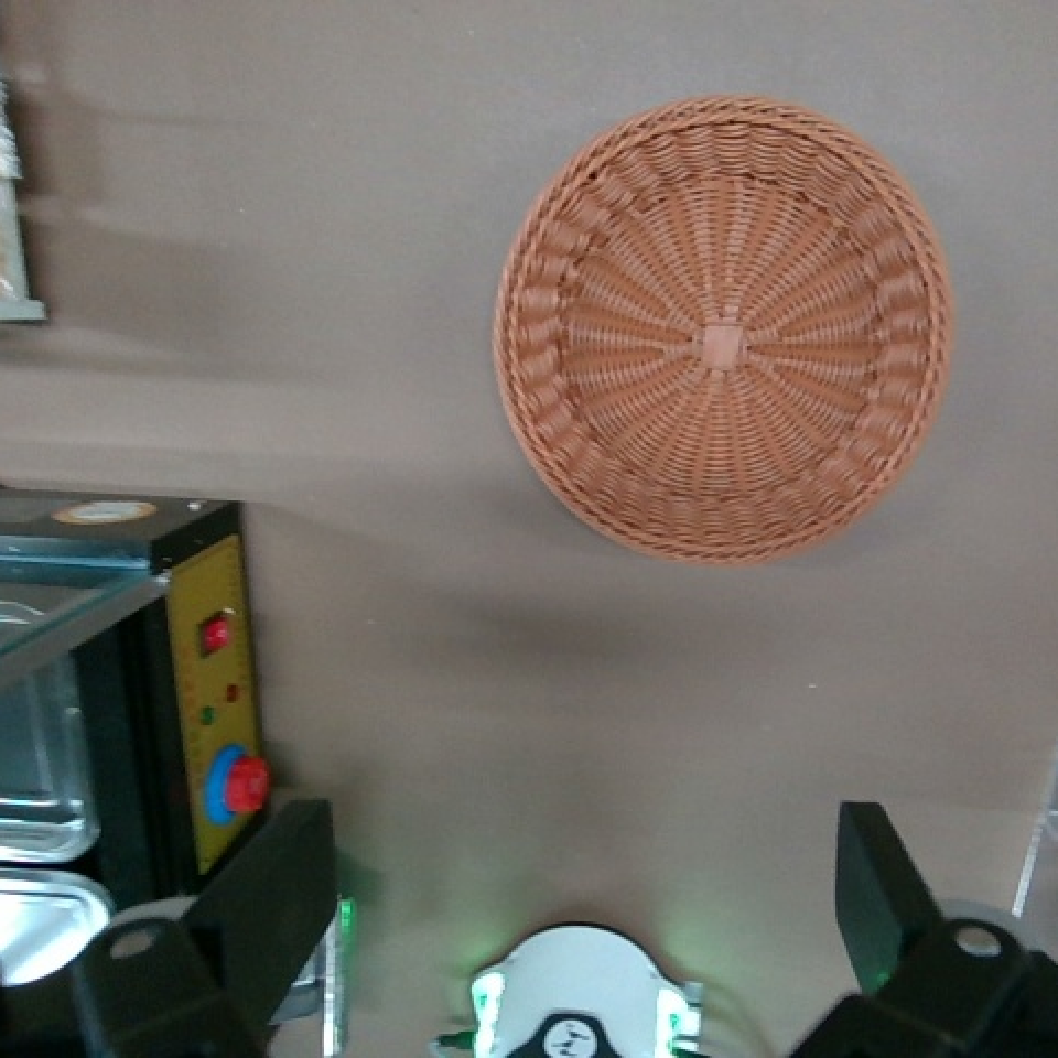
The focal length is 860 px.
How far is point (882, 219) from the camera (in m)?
0.54
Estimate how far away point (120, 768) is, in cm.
56.6
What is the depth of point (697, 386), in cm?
59.6
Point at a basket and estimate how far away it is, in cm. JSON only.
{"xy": [726, 318], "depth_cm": 58.4}
